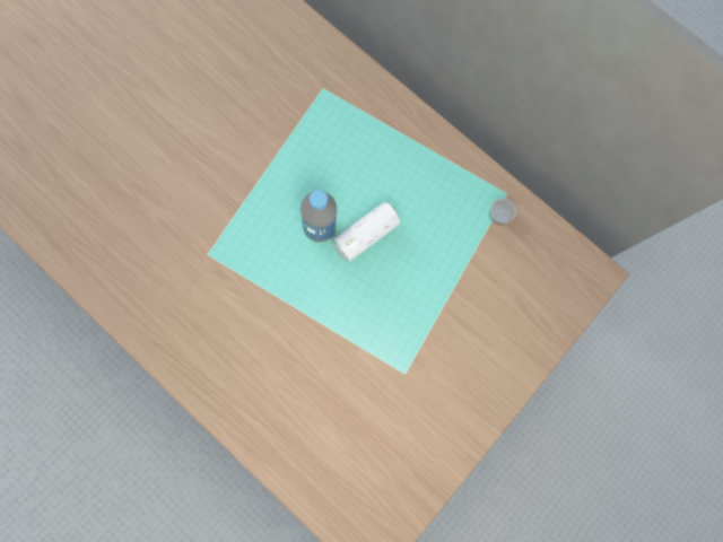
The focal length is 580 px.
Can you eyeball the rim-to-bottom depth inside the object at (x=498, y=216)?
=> about 2.4 centimetres
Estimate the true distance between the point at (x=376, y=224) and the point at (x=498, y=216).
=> about 25.9 centimetres
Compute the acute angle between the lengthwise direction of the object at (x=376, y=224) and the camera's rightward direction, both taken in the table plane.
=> about 38°
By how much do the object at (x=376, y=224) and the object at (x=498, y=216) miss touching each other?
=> about 18.2 centimetres
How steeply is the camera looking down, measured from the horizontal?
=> about 76°
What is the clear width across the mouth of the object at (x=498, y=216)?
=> about 4.8 centimetres
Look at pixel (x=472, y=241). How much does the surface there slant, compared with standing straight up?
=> about 90°
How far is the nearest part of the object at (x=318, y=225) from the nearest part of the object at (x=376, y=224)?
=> about 1.1 centimetres
